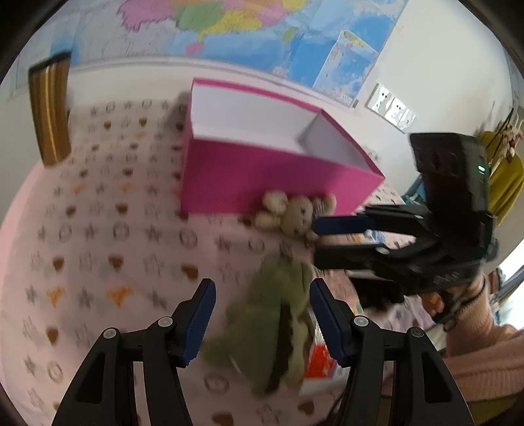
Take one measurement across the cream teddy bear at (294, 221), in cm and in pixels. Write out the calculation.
Physical size ≈ 5.1 cm
Edges: (293, 236), (296, 196)
Size in the image = √((296 − 293)² + (236 − 196)²) = 40 px
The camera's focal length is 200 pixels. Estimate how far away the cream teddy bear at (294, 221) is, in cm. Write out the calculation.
Depth = focal length × physical size ÷ size in the image = 200 × 5.1 ÷ 40 = 25.5 cm
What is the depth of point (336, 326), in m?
0.073
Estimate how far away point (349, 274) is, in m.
0.211
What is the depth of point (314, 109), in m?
0.386
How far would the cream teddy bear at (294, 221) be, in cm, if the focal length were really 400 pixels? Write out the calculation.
Depth = focal length × physical size ÷ size in the image = 400 × 5.1 ÷ 40 = 51.0 cm
